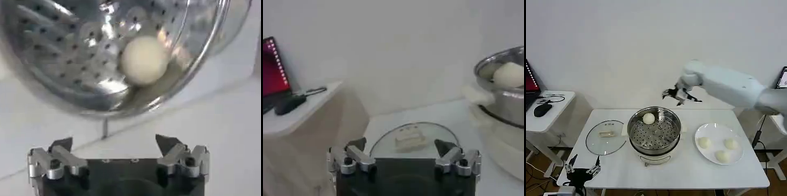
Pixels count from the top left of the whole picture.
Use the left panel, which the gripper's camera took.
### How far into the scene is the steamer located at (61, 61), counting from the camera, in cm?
29.1

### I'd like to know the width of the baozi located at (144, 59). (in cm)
7.0

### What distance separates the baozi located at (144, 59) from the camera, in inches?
11.7

